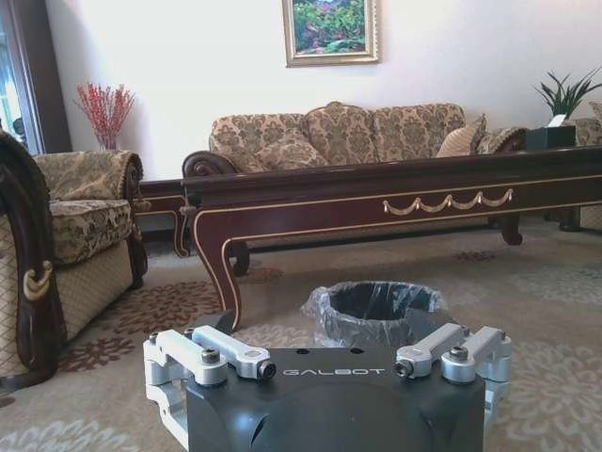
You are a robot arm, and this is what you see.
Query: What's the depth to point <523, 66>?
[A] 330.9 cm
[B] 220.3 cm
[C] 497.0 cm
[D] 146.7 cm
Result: A
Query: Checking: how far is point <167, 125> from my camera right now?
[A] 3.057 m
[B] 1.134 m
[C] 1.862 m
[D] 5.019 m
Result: A
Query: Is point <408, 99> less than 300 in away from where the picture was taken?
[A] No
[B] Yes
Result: B
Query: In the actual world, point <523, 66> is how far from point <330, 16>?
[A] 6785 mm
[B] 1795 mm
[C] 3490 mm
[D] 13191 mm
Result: B
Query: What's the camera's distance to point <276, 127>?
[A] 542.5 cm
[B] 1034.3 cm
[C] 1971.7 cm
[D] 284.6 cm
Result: D
